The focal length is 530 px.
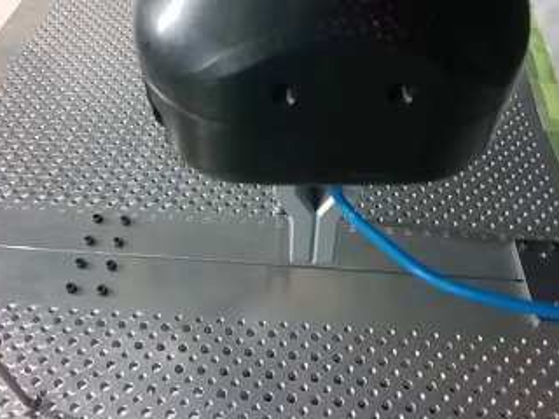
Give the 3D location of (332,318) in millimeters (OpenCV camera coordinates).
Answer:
(51, 104, 501)

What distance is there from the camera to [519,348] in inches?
19.15

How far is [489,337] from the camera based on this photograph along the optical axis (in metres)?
0.492

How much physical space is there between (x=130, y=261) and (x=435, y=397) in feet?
1.043

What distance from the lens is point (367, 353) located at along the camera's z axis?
0.477 meters

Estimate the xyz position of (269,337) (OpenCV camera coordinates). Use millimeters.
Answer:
(-9, 118, 485)

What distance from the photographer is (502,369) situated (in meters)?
0.472

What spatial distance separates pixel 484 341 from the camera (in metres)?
0.490

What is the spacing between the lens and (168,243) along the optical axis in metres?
0.556

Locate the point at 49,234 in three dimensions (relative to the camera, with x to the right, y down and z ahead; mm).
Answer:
(-243, 27, 559)

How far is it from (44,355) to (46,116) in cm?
34.7

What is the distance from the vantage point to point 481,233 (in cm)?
57.8

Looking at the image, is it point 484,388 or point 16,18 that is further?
point 16,18

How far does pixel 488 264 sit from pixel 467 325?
82 mm

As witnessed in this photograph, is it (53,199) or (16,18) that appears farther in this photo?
(16,18)

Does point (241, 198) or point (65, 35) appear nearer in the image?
point (241, 198)

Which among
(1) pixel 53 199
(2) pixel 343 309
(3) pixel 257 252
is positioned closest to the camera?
(2) pixel 343 309

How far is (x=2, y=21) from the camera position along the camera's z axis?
5.461ft

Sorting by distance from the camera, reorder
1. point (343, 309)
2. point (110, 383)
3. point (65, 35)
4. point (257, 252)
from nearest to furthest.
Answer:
point (110, 383) < point (343, 309) < point (257, 252) < point (65, 35)

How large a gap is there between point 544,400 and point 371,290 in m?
0.174

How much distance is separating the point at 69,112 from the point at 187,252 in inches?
11.34

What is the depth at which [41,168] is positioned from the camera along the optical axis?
62.5 centimetres

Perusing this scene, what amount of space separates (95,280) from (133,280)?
1.48 inches
